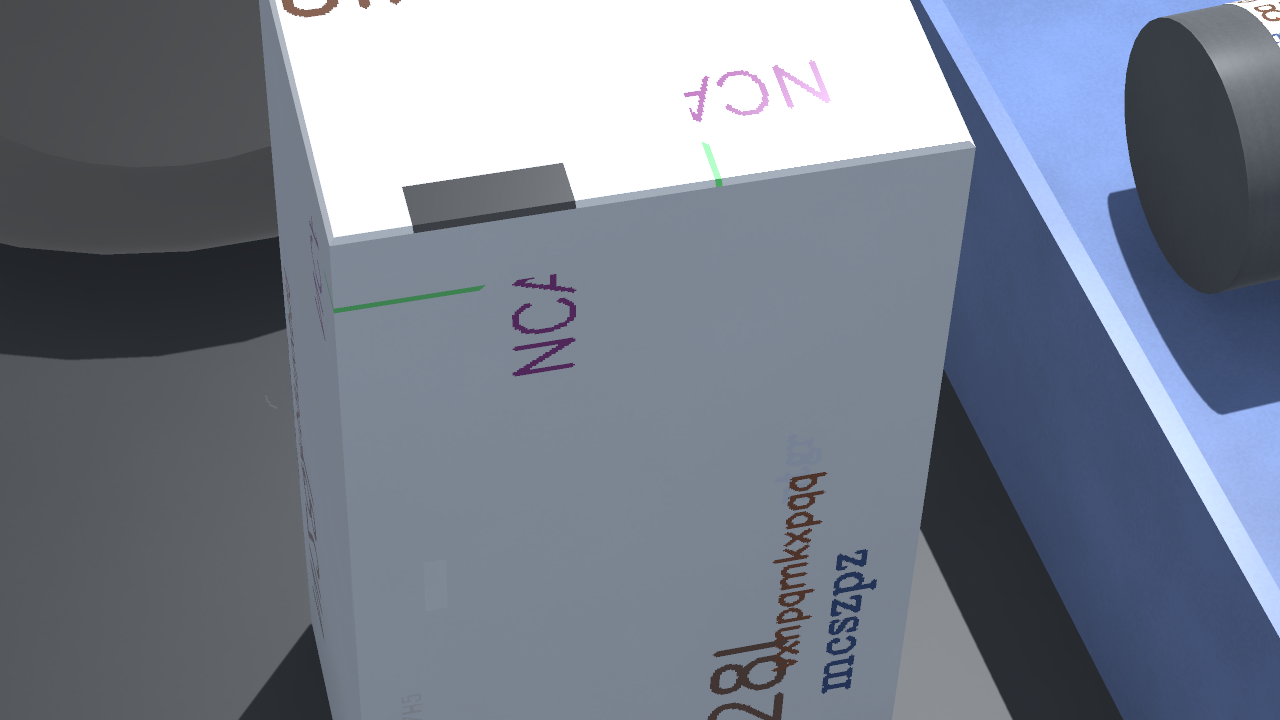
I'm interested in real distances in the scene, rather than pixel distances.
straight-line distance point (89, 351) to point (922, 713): 8 inches
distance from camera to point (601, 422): 19 inches
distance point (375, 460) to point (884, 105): 4 inches
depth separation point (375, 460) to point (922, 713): 5 inches
